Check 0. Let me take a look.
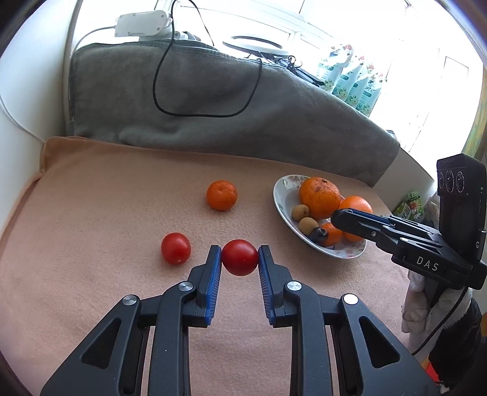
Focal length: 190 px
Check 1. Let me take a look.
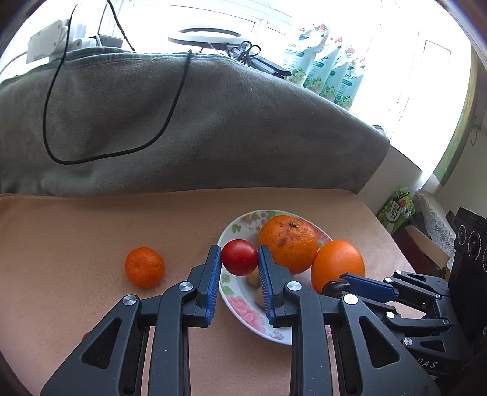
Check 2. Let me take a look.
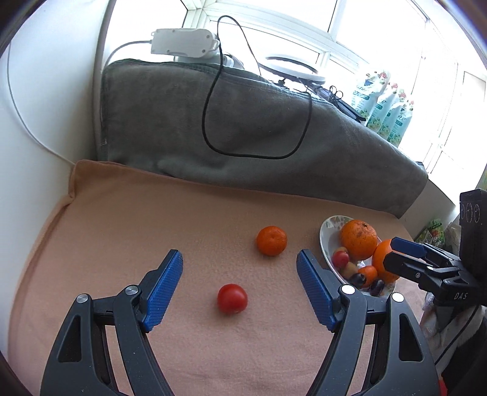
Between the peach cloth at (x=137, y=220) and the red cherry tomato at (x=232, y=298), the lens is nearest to the red cherry tomato.
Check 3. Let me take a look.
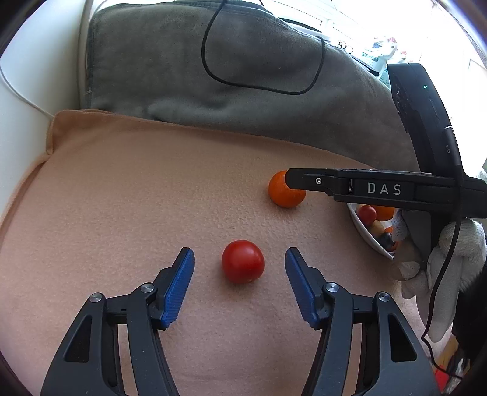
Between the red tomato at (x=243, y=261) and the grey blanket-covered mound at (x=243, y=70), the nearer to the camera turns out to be the red tomato.
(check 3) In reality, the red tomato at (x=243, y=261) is 3 cm wide.
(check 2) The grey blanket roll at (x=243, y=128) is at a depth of 26 cm.
